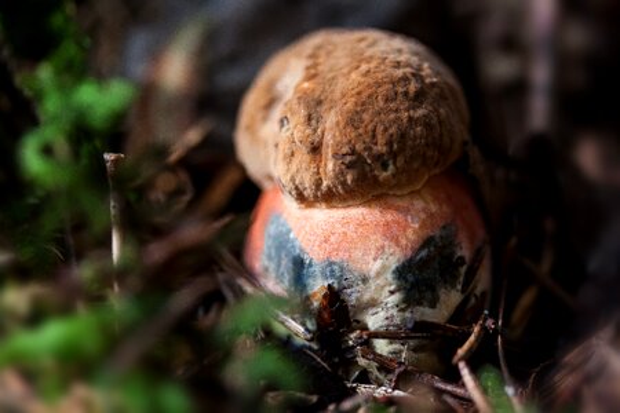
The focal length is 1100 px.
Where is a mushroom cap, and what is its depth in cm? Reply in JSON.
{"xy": [352, 117], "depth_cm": 20.8}
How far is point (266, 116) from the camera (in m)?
0.23
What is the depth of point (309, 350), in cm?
21.2
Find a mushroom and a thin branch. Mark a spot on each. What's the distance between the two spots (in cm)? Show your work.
Mushroom: pixel (363, 183), depth ≈ 20.8 cm
Thin branch: pixel (115, 208), depth ≈ 21.4 cm
Difference in the image plane ≈ 4.8 cm
Depth difference = 21.4 - 20.8 = 0.6 cm
Total distance = √(difference in the image plane² + depth difference²) = √(4.8² + 0.6²) = 4.8 cm
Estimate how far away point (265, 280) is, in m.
0.22
